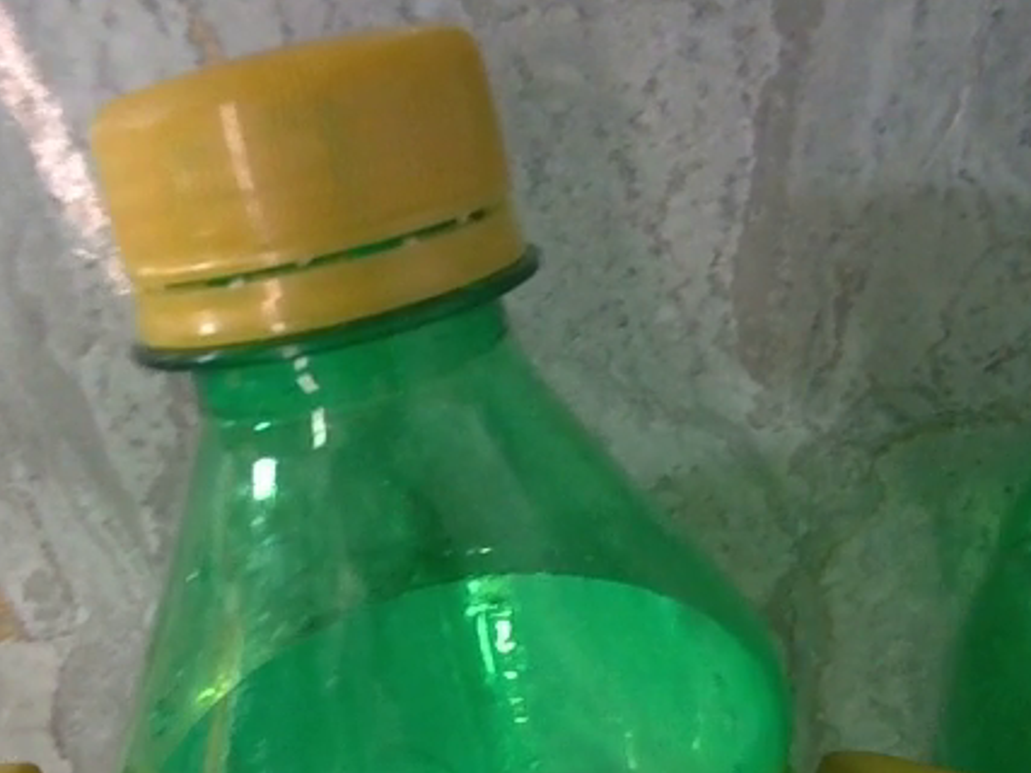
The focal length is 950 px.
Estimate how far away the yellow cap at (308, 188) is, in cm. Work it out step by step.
Real size ≈ 2.0 cm
Edge pixels: (275, 52), (341, 322)
Size in pixels = sqrt((341 - 275)^2 + (322 - 52)^2) = 278 px
Distance = focal length * real size / size in pixels = 950 * 2.0 / 278 = 6.8 cm
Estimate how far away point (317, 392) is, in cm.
8.3
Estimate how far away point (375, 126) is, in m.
0.07
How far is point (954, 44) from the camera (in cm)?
9.4
